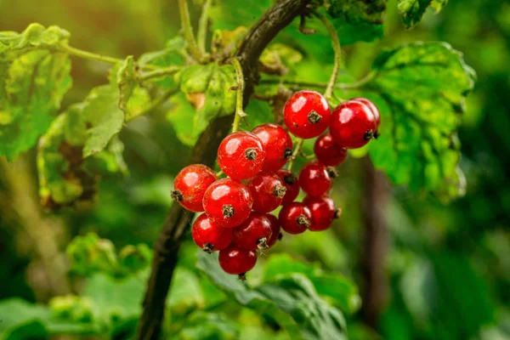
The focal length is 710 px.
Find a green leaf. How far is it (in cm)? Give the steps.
Location: (422, 116)
Edges: (418, 42), (423, 189)
Size in the image = √((423 - 418)² + (189 - 42)²) = 147 px
Real size ≈ 3.6 cm
Distance = focal length × real size / size in the image = 710 × 3.6 / 147 = 17.4 cm
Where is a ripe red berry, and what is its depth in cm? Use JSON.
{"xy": [228, 202], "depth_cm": 12.9}
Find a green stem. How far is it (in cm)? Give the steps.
Location: (337, 53)
Edges: (324, 14), (331, 99)
Size in the image = √((331 - 324)² + (99 - 14)²) = 85 px
Real size ≈ 1.8 cm
Distance = focal length × real size / size in the image = 710 × 1.8 / 85 = 15.0 cm
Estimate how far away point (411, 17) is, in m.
0.140
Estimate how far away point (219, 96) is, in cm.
14.3
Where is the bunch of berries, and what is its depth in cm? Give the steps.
Location: (270, 181)
Edges: (195, 242), (369, 101)
Size in the image = √((369 - 195)² + (242 - 101)²) = 224 px
Real size ≈ 4.3 cm
Distance = focal length × real size / size in the image = 710 × 4.3 / 224 = 13.6 cm
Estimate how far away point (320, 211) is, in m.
0.150
